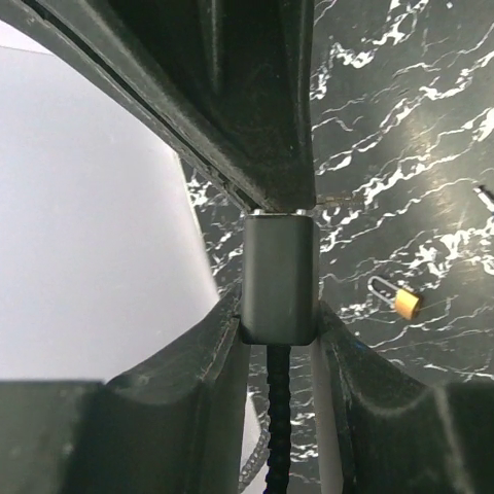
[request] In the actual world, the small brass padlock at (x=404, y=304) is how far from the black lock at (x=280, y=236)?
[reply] approx. 45.2 centimeters
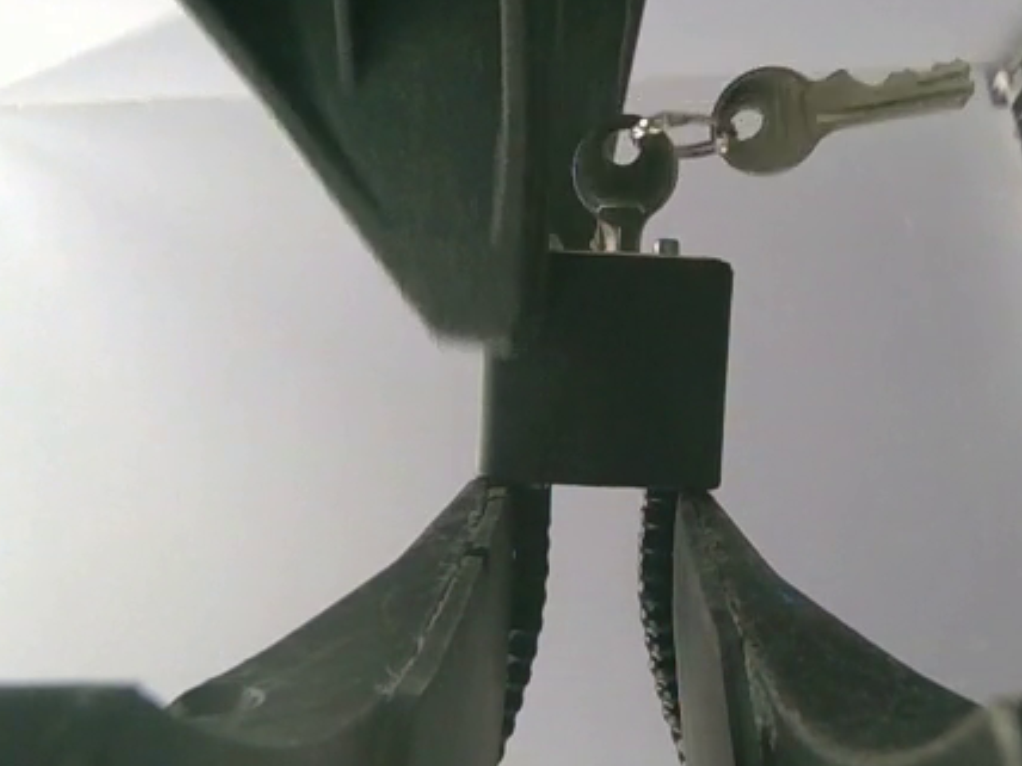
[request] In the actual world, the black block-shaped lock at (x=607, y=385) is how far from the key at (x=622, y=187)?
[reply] approx. 2.9 centimeters
